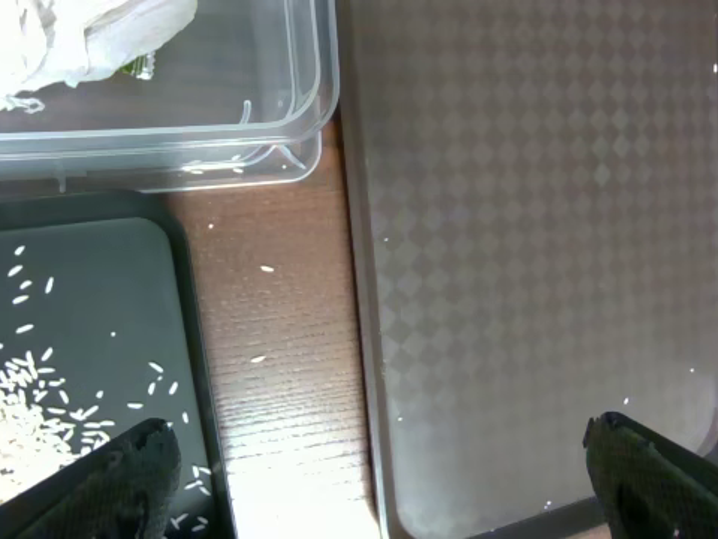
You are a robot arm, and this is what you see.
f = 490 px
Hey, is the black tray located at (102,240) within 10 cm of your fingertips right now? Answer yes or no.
no
